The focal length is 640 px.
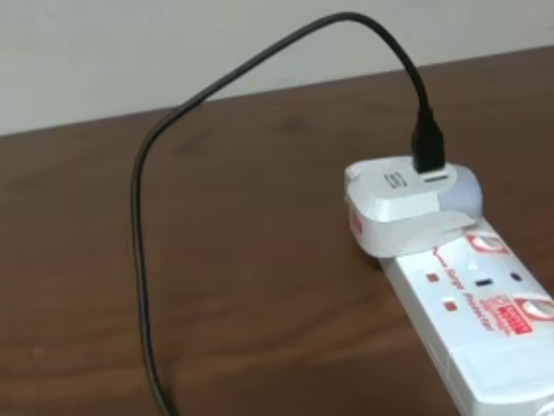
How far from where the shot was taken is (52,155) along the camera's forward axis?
1.781ft

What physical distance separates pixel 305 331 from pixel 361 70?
0.357 m

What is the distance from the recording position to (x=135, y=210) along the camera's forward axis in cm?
42.4

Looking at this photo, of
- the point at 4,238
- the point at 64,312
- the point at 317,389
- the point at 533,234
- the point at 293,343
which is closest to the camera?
the point at 317,389

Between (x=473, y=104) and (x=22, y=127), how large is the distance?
412 mm

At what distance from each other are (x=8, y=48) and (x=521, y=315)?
471 mm

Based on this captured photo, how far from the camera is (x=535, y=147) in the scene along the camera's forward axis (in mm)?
489

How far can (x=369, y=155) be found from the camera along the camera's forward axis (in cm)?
48.6

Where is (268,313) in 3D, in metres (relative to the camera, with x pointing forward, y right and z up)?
(0.353, -0.005, -0.057)

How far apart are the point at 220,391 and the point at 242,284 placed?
0.078 m

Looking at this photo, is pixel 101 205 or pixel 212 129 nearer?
pixel 101 205

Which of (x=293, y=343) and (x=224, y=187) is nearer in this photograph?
(x=293, y=343)

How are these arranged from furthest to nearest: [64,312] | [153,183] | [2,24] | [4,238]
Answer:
1. [2,24]
2. [153,183]
3. [4,238]
4. [64,312]

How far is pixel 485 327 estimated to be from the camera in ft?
0.985

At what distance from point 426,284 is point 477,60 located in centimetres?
38.1

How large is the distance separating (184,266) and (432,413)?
172mm

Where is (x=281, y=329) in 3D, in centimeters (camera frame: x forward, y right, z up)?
(34.3, 0.2, -6.4)

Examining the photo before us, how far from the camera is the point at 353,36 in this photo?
0.611 metres

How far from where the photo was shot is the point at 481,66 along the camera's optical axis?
62.5cm

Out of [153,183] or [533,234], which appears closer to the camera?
[533,234]

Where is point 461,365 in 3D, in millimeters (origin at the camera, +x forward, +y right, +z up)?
(285, 80, -68)

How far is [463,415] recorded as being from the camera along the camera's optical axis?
284 millimetres

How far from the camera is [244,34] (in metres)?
0.588
